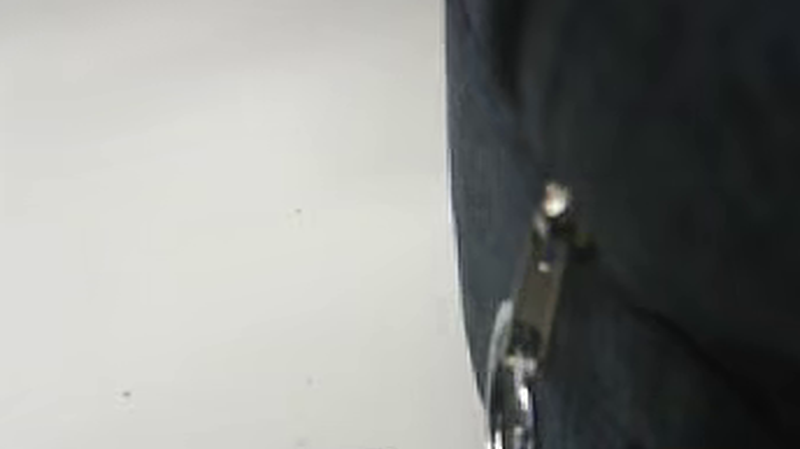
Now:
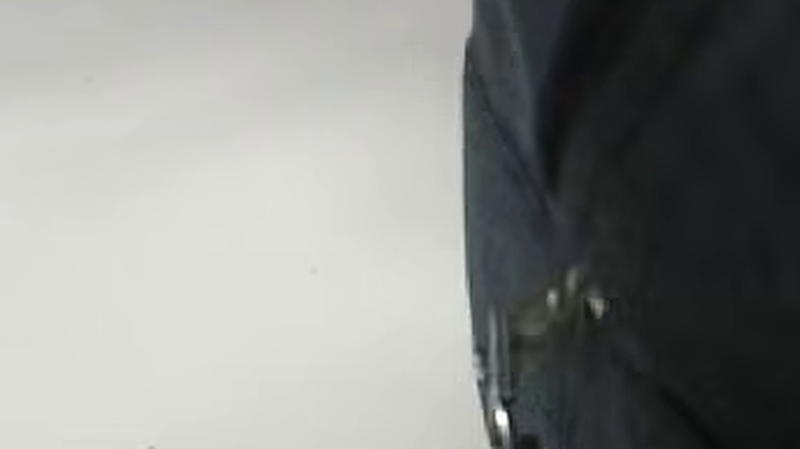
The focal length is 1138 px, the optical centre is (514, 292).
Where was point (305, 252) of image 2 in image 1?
[288, 196]
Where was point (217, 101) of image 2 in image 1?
[196, 39]
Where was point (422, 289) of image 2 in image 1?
[410, 235]
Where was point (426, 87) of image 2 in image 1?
[417, 25]
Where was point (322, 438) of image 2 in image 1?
[303, 391]
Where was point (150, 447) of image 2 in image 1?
[120, 400]
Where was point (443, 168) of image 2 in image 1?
[433, 109]
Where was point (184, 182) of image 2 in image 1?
[161, 124]
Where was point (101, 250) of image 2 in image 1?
[71, 194]
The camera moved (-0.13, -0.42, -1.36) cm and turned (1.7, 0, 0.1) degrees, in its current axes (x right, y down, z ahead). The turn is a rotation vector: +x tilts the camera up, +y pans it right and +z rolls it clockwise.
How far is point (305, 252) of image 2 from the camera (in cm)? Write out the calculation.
Same point in image 1: (288, 196)
Lens distortion: small
Corrected for the turn = (288, 196) rotated by (-1.7, 0, -0.1) degrees = (288, 230)
Shift in y = 230 - 252 = -22 px
Pixels from centre = 230 - 292 = -62 px
Depth = (focal length · move down - pixels from centre · move ahead) / shift = (1138 · (-0.42) - (-62) · (-1.36)) / (-22) = (-477.96 - 84.32) / (-22) = -562.28 / (-22) = 25.6 cm
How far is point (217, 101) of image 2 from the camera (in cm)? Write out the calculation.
Same point in image 1: (196, 39)
Lens distortion: small
Corrected for the turn = (196, 39) rotated by (-1.7, 0, -0.1) degrees = (198, 75)
Shift in y = 75 - 101 = -26 px
Pixels from centre = 75 - 292 = -217 px
Depth = (focal length · move down - pixels from centre · move ahead) / shift = (1138 · (-0.42) - (-217) · (-1.36)) / (-26) = (-477.96 - 295.12) / (-26) = -773.08 / (-26) = 29.7 cm
